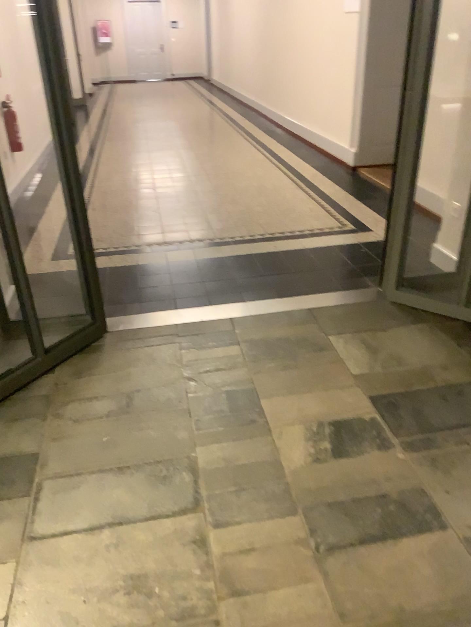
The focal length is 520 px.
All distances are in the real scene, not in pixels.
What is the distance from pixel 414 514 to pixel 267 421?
0.65 metres

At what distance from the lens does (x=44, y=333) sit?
265 centimetres

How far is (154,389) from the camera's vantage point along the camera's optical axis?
2336 millimetres

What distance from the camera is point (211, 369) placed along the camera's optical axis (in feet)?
8.07

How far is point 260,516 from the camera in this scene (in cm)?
170

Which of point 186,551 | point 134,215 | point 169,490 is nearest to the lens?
point 186,551

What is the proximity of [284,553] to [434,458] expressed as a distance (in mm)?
719

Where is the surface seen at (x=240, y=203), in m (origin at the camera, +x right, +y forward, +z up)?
(0.05, 4.69, 0.94)

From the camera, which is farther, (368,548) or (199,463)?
(199,463)

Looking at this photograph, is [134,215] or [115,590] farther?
[134,215]

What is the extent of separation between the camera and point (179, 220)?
439 centimetres

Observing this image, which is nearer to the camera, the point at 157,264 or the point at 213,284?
the point at 213,284

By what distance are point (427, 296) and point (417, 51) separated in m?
1.30

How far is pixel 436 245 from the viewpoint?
3506mm

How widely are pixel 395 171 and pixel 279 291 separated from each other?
95cm

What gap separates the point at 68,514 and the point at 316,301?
5.98 feet

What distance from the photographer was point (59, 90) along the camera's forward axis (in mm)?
2170

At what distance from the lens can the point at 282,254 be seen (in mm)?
3676

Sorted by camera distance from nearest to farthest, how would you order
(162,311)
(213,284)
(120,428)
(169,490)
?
(169,490), (120,428), (162,311), (213,284)

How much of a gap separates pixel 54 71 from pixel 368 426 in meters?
1.93

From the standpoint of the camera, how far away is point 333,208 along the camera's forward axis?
183 inches

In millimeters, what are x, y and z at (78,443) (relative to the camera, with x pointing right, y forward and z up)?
(-612, 2037, -537)

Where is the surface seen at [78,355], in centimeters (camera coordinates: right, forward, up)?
(-78, 259, -24)
